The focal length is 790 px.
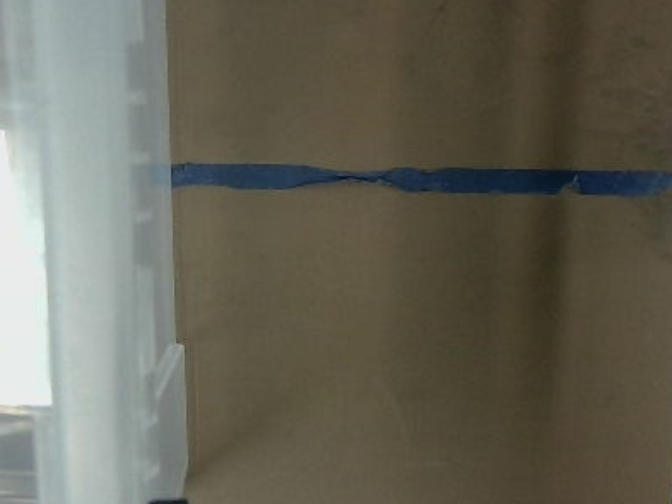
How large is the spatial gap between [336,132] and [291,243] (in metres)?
0.049

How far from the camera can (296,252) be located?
1.060 ft

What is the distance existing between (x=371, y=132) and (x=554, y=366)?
124 millimetres

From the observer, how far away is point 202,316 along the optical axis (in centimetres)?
33.1

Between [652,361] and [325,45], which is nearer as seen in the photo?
[325,45]

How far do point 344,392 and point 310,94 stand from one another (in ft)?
0.409

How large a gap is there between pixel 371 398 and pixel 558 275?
9.3 centimetres

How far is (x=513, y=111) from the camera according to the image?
30.5 cm

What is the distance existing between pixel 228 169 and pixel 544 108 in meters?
0.127

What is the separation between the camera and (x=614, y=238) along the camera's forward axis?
0.315 m

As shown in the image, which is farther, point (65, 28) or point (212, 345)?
point (212, 345)

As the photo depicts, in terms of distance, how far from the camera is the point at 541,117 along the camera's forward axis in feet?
1.001

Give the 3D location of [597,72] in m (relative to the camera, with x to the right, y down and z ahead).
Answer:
(0.102, -0.070, 0.300)

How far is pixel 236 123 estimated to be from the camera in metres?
0.312

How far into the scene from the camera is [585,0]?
29.4 cm

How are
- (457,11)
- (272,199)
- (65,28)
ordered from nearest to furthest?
(65,28) < (457,11) < (272,199)

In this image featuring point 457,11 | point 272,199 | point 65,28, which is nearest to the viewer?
point 65,28

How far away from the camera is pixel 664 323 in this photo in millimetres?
322

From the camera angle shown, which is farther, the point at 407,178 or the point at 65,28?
the point at 407,178

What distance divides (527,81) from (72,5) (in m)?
0.168

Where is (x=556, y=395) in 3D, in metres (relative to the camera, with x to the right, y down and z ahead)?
(0.093, 0.061, 0.332)

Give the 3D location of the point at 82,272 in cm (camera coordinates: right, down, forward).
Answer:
(-7.2, 0.6, 23.0)

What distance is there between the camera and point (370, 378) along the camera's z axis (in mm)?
334
